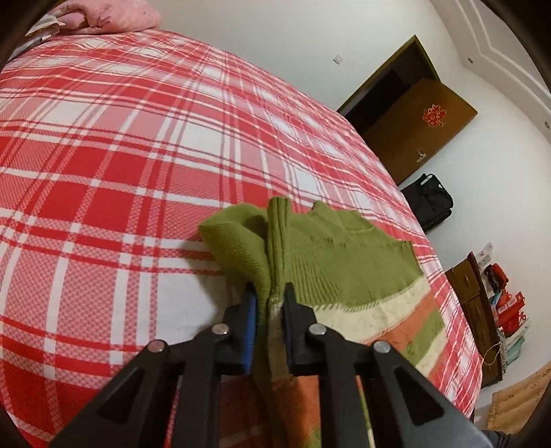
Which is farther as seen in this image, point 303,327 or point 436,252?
point 436,252

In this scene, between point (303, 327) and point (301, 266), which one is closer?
point (303, 327)

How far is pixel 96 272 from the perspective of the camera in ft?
0.27

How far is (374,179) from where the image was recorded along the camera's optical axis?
23.26 inches

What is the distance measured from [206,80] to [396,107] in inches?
112.24

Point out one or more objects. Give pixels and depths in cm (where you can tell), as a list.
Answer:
- red plaid bed cover (137, 155): 13.5 cm
- black bag (430, 203): 169.2 cm
- pink pillow (114, 17)
- brown door (423, 120): 172.4 cm
- small knit sweater (344, 261): 20.5 cm

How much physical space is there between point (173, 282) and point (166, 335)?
0.102ft

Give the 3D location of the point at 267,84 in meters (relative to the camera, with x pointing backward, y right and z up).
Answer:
(-0.543, -0.006, 0.473)

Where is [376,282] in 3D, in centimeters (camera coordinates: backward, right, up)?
(-21.7, 12.4, -5.4)

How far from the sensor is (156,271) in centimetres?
10.5

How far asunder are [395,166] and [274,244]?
2563 mm

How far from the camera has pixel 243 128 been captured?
258 millimetres

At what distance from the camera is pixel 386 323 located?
0.18 meters

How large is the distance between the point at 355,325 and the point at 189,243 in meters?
0.15

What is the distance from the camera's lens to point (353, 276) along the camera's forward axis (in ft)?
0.64

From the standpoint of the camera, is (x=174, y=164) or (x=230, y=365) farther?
(x=174, y=164)

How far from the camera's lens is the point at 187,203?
144 millimetres

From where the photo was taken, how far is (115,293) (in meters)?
0.08
